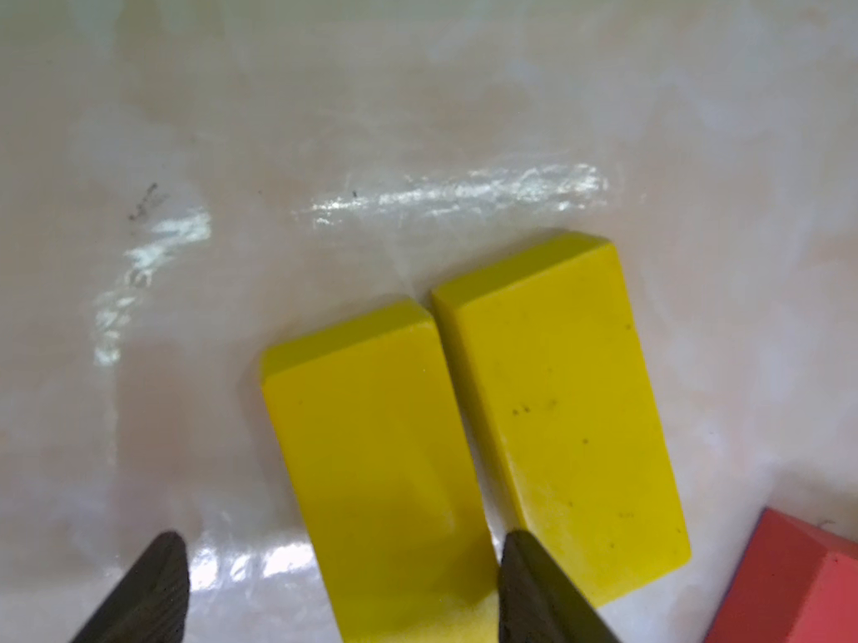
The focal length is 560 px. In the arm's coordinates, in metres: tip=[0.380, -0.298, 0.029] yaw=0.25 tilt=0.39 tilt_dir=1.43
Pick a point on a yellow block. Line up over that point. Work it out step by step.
Yellow block: pixel (544, 349)
Going straight down, the gripper lands at: (350, 557)
Gap right in the picture ≈ 0.033 m
Gap up in the picture ≈ 0.033 m
Picture right, in the arm's axes = (cos(yaw), sin(yaw)) = (cos(0.25), sin(0.25)) = (0.969, 0.247)
Picture up, in the arm's axes = (-sin(yaw), cos(yaw)) = (-0.247, 0.969)
Move = gap right * picture right + gap up * picture up = 0.033 * (0.969, 0.247) + 0.033 * (-0.247, 0.969) = (0.024, 0.040) m
Goal = tip + move = (0.380, -0.298) + (0.024, 0.040) = (0.404, -0.258) m
Distance to move = sqrt(0.024^2 + 0.040^2) = 0.047 m
Lined up already (within 0.02 m)? 0.047 >= 0.02, so no
